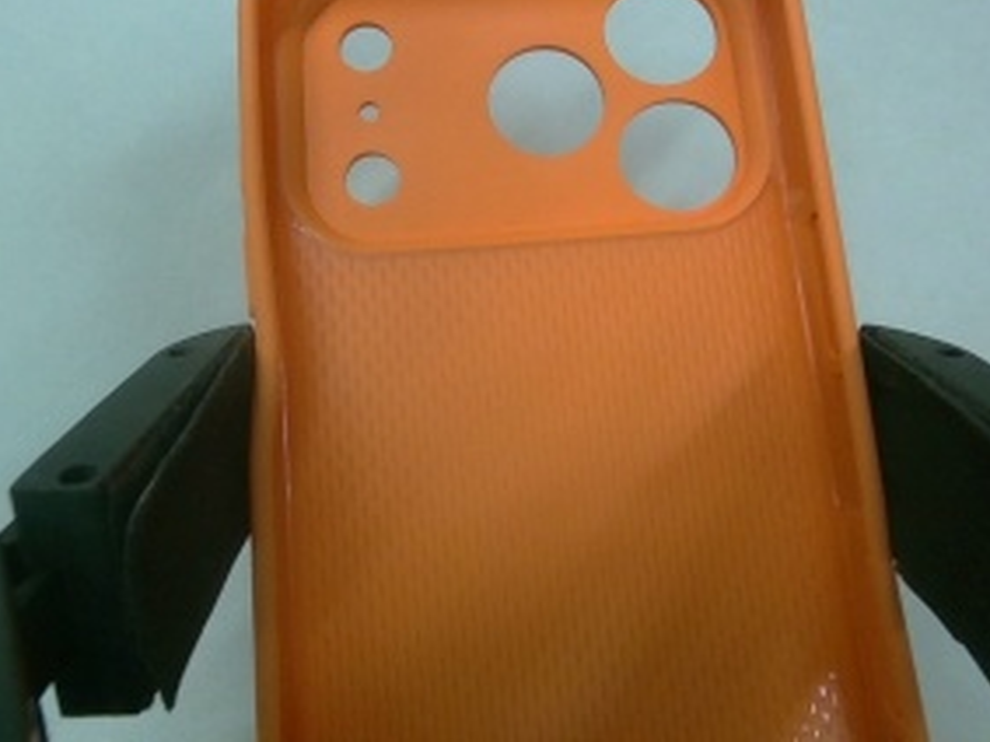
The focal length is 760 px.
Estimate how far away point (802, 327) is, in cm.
9.2
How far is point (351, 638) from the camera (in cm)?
8.5
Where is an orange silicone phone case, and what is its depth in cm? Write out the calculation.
Pixel: (568, 537)
Endpoints: (259, 331), (850, 316)
Size in pixels = sqrt((850 - 259)**2 + (331 - 316)**2) = 591 px
Actual size ~ 6.8 cm
Depth = focal length * actual size / size in pixels = 760 * 6.8 / 591 = 8.7 cm
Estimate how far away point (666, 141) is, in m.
0.157
